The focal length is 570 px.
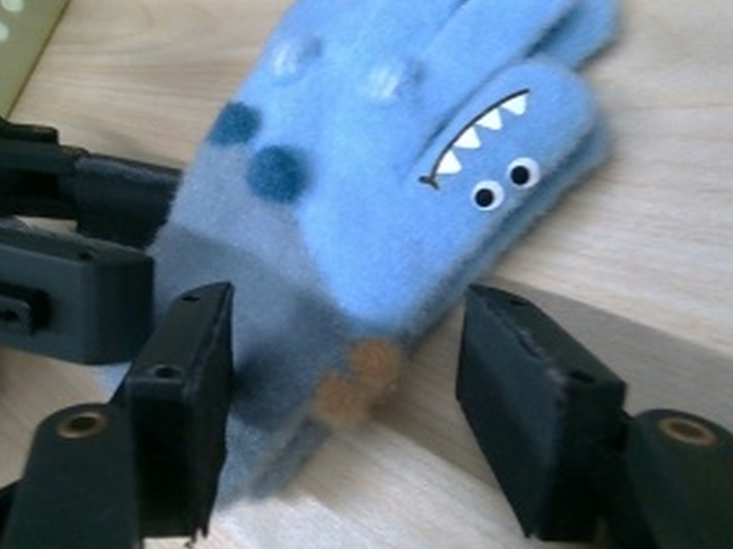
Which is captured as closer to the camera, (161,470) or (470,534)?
(161,470)

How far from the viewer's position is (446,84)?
0.121 meters

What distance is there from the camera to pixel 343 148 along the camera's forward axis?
123 mm

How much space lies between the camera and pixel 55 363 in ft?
0.580

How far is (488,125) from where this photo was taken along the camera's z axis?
113 millimetres

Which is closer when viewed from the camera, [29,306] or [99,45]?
[29,306]

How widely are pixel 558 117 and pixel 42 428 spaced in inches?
3.91

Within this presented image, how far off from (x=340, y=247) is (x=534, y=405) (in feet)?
0.186

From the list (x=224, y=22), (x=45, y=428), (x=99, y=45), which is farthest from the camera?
(x=99, y=45)

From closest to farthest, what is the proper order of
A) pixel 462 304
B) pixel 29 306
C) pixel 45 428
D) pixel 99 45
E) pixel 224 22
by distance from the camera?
pixel 45 428 < pixel 29 306 < pixel 462 304 < pixel 224 22 < pixel 99 45

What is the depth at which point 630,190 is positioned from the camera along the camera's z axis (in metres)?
0.110

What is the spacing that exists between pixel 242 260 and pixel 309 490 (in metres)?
0.053

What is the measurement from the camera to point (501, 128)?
0.369 feet

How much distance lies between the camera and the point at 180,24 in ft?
0.666

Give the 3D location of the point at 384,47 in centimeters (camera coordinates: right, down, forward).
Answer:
(0.4, -5.0, 12.8)

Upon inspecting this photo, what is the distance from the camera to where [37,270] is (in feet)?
0.311

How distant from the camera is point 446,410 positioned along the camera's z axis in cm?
11.3

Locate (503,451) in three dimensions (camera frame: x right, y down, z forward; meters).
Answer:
(0.019, 0.025, 0.082)

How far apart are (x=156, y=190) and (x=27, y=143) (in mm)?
42

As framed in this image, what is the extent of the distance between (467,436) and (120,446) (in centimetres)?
7.0

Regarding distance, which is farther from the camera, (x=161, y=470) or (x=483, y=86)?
(x=483, y=86)

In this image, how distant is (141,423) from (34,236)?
5.6 cm

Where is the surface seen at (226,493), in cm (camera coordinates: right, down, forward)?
(-3.0, 4.7, 11.7)
